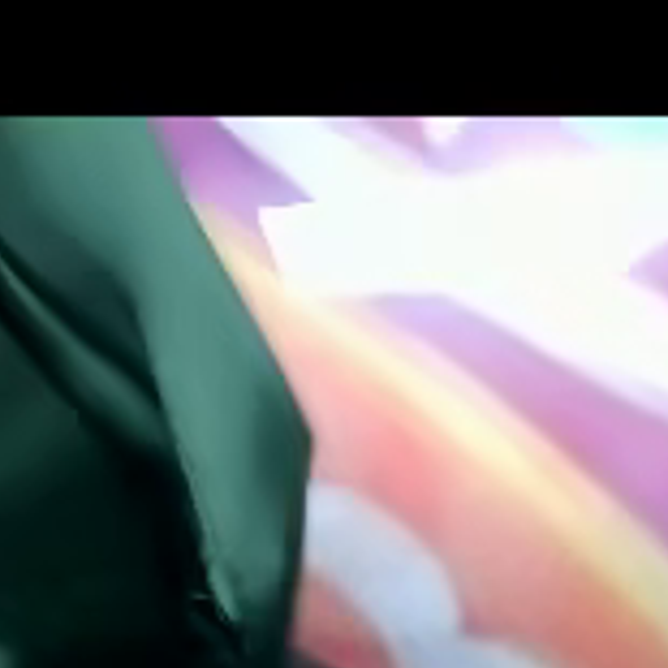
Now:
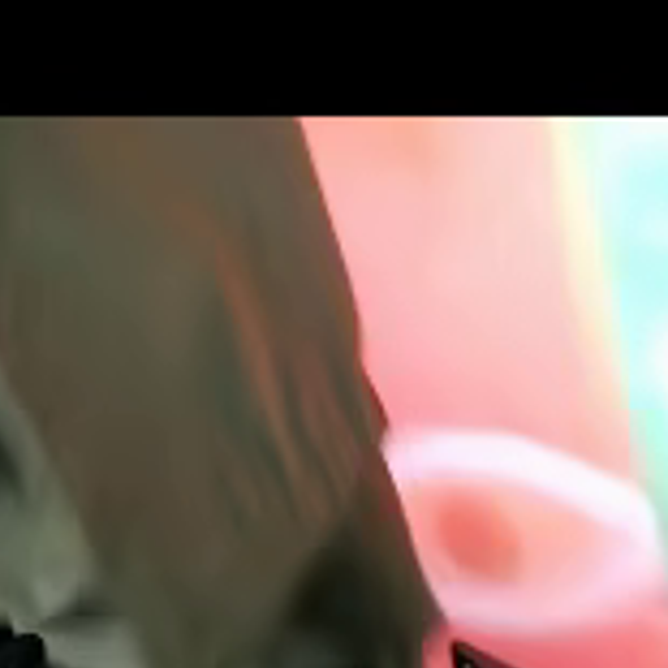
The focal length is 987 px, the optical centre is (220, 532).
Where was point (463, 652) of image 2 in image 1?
on the gripper
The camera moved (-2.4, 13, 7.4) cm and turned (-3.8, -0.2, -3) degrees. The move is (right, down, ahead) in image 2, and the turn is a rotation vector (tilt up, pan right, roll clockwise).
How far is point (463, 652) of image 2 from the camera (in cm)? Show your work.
Match in image 1: it moves with the camera, so can't triangulate
Estimated depth ~ 16.2 cm
